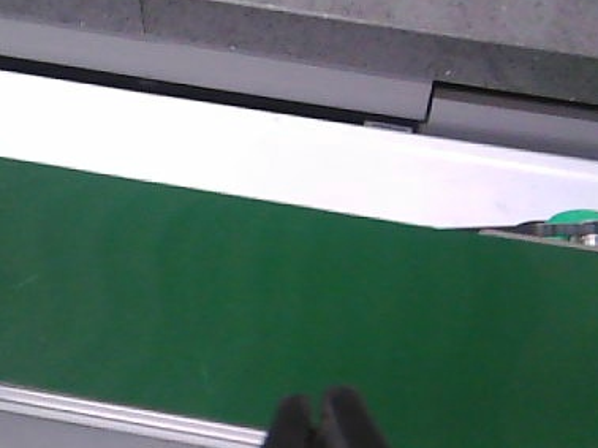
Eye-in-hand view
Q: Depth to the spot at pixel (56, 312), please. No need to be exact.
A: 39 centimetres
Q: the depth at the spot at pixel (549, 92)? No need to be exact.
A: 56 centimetres
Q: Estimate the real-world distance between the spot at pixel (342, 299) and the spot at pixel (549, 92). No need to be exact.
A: 26 centimetres
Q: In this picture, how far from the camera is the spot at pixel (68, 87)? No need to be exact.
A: 63 centimetres
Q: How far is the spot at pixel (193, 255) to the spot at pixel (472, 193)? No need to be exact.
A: 24 centimetres
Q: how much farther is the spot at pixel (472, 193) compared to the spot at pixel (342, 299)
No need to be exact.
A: 17 centimetres
